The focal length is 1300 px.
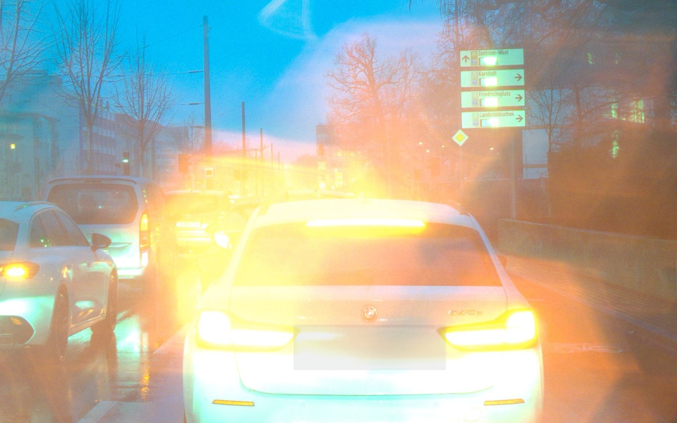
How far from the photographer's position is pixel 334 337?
5.91 meters

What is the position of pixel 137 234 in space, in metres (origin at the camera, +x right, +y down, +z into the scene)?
(-2.89, 0.33, 18.59)

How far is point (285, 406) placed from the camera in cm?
587

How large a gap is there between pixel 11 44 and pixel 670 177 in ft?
40.3

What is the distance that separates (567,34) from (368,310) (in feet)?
100

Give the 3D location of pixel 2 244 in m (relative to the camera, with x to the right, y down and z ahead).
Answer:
(-2.75, 0.27, 10.60)

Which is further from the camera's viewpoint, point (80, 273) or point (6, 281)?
point (80, 273)

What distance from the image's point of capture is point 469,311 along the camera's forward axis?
591cm

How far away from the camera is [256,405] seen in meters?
5.82

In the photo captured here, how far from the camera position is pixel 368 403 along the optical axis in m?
5.88

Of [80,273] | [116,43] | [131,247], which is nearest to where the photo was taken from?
[80,273]

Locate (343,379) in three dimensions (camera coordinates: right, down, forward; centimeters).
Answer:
(2, 76, 588)

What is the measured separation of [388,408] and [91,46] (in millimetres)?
29396

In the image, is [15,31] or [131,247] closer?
[131,247]

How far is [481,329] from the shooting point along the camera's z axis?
5.90 metres

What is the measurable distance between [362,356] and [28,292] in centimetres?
541

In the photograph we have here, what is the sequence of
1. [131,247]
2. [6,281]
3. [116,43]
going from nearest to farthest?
[6,281], [131,247], [116,43]

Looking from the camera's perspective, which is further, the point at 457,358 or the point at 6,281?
the point at 6,281

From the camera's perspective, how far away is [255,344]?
591cm

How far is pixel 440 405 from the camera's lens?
233 inches

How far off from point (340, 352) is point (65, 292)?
17.6ft

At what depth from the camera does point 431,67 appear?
43.5 m

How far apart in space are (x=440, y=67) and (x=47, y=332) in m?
33.9
